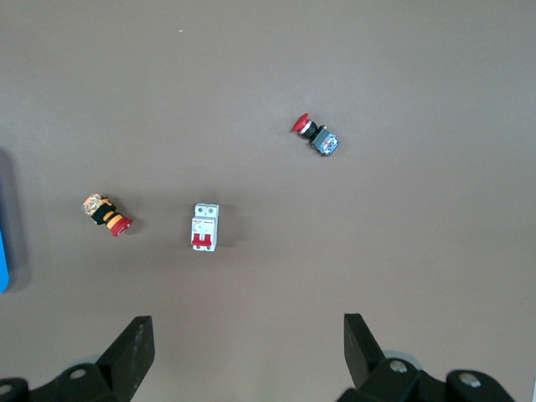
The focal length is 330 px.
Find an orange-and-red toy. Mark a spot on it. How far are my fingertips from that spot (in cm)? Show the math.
Where the fingertips would meet: pixel (248, 320), depth ≈ 16.4 cm
Orange-and-red toy: pixel (97, 205), depth ≈ 54.2 cm
Forward = object depth − fingertip depth = 54.2 − 16.4 = 37.8 cm
Right of the fingertips ≈ -27.9 cm
Down from the fingertips ≈ -5.4 cm
Total distance = √(forward² + right² + down²) = √(37.8² + (-27.9)² + (-5.4)²) = 47.3 cm
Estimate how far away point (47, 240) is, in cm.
57.5
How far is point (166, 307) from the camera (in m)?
0.606
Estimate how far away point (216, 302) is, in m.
0.609
